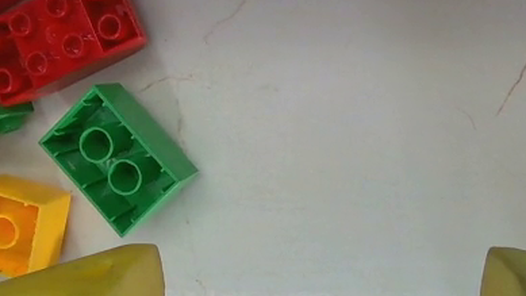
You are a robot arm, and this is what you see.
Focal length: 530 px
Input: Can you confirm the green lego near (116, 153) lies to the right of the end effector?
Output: no
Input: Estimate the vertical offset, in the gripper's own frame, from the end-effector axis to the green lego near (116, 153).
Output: down by 3.9 centimeters
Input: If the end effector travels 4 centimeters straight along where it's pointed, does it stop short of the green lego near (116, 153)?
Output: yes
